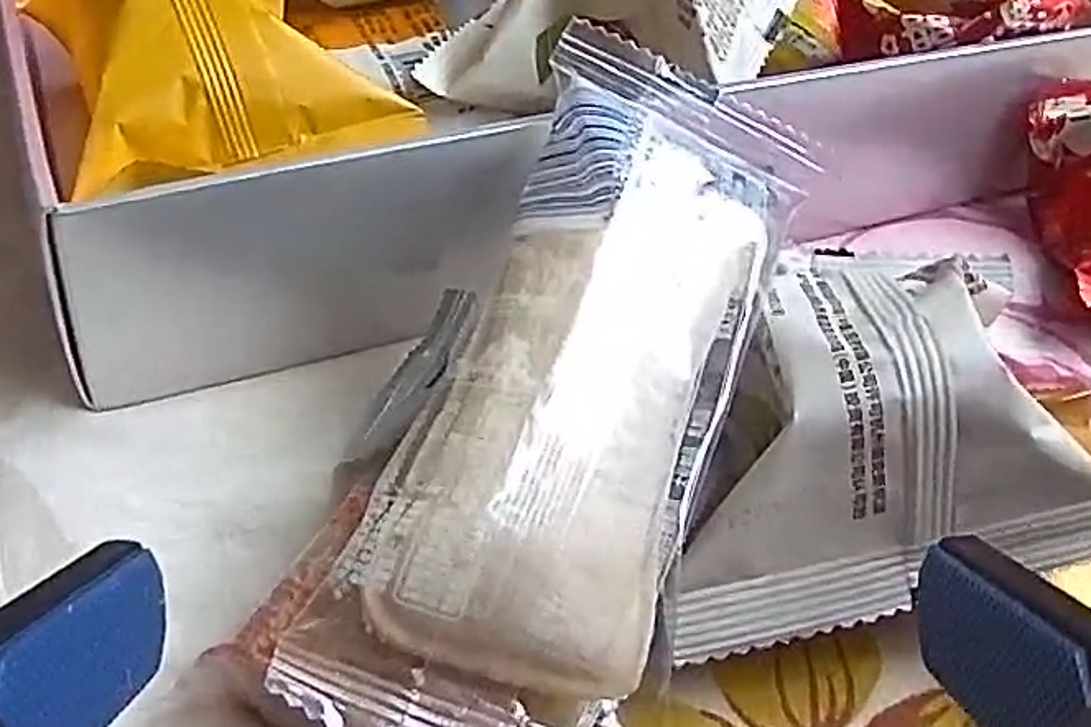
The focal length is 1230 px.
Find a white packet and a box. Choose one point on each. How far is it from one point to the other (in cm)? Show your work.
White packet: pixel (900, 436), depth ≈ 17.5 cm
Box: pixel (180, 287), depth ≈ 20.4 cm
Offset across the image ≈ 11.7 cm
Depth offset = 20.4 - 17.5 = 2.9 cm
Distance = √(offset across the image² + depth offset²) = √(11.7² + 2.9²) = 12.1 cm
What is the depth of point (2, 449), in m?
0.203
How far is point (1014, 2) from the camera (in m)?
0.256
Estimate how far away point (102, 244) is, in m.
0.192
